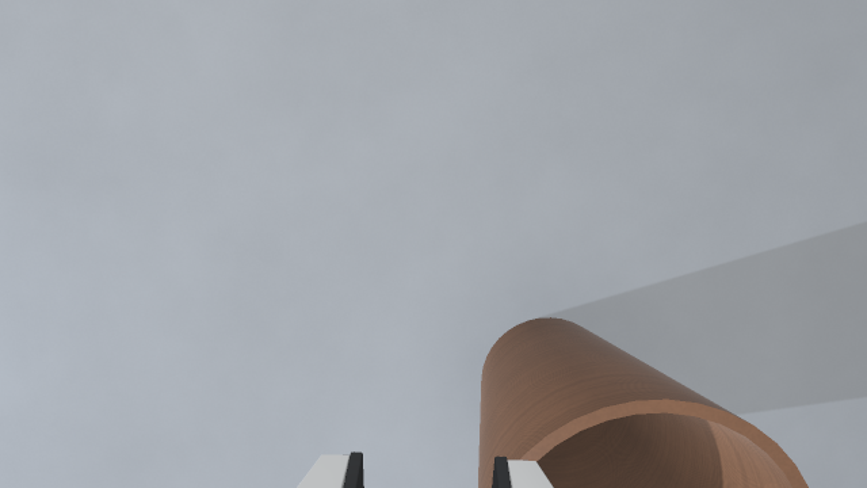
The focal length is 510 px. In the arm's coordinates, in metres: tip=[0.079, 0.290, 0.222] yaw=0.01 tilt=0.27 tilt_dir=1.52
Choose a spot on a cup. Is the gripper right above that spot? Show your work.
Cup: pixel (596, 385)
Where the gripper would land: (428, 293)
Offset right in the image ≈ 0.040 m
Offset up in the image ≈ 0.001 m
Image right, in the arm's axes = (cos(yaw), sin(yaw)) = (cos(0.01), sin(0.01)) = (1.000, 0.010)
Image up, in the arm's axes = (-sin(yaw), cos(yaw)) = (-0.010, 1.000)
Move = offset right * image right + offset up * image up = 0.040 * (1.000, 0.010) + 0.001 * (-0.010, 1.000) = (0.040, 0.001) m
New position = tip + move = (0.079, 0.290) + (0.040, 0.001) = (0.119, 0.291) m
Length of the move = sqrt(0.040^2 + 0.001^2) = 0.040 m
Lined up (within 0.02 m)? 0.040 >= 0.02, so no
